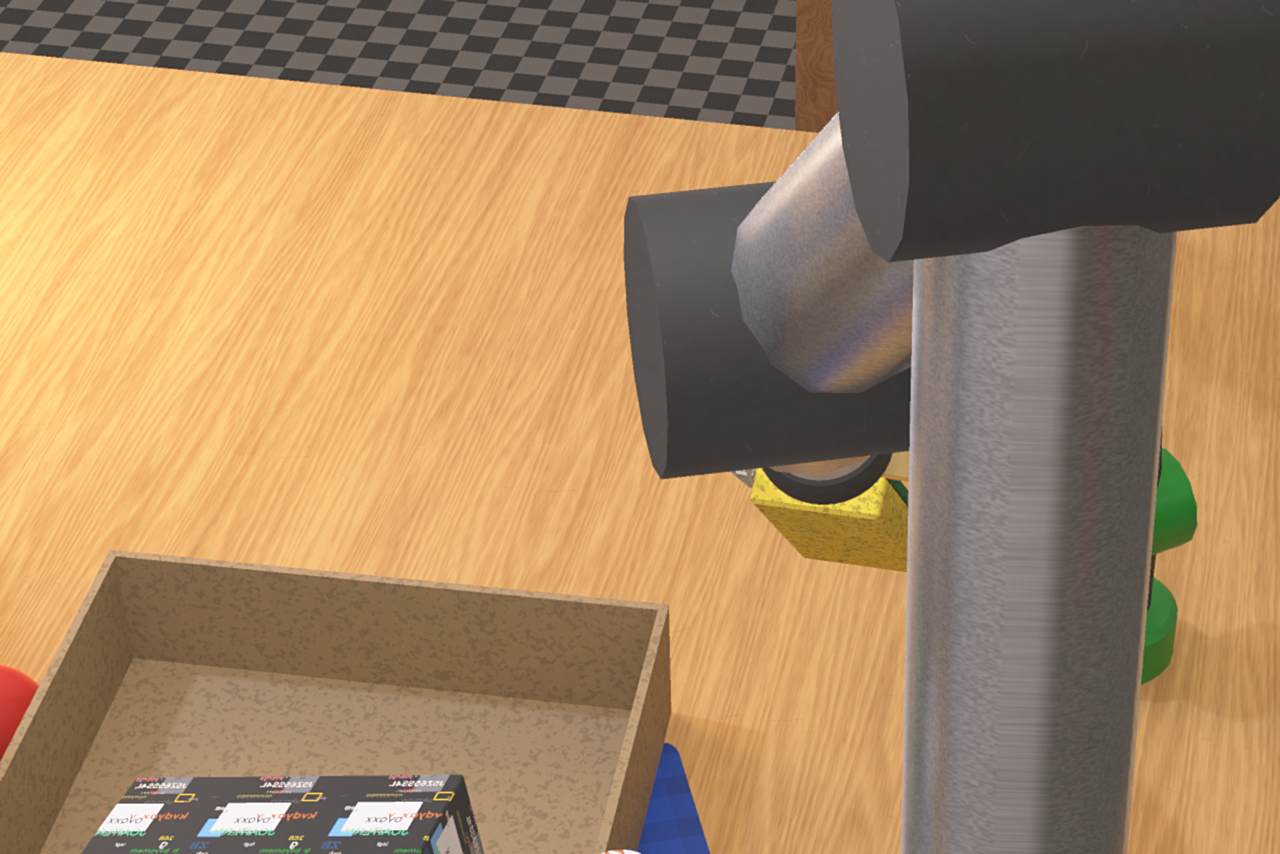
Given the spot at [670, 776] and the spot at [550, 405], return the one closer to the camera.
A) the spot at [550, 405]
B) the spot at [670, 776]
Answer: B)
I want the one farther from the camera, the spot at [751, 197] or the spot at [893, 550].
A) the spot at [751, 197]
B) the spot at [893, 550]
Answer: B)
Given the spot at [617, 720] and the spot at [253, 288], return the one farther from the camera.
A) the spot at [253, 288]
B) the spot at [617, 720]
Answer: A)
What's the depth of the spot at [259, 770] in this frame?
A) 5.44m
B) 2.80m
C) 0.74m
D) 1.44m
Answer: D)
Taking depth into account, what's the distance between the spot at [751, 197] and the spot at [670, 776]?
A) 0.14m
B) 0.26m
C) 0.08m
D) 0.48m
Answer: D)
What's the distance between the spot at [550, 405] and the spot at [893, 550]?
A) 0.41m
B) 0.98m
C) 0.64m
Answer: A)
